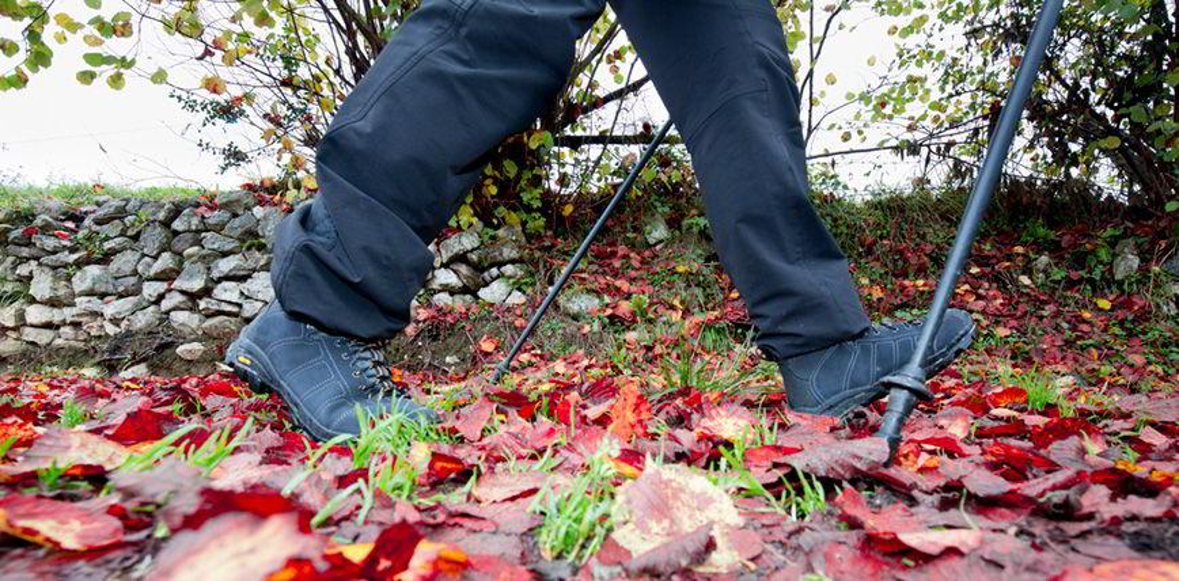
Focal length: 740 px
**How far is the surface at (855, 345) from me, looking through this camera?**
105.7 centimetres

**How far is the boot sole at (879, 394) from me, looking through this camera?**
102.3 centimetres

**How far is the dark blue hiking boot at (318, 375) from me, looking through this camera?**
101.2 centimetres

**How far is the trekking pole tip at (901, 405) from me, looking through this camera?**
83.0 centimetres

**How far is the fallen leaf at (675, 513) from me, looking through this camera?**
60.3 centimetres

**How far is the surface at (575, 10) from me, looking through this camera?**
103.5 centimetres

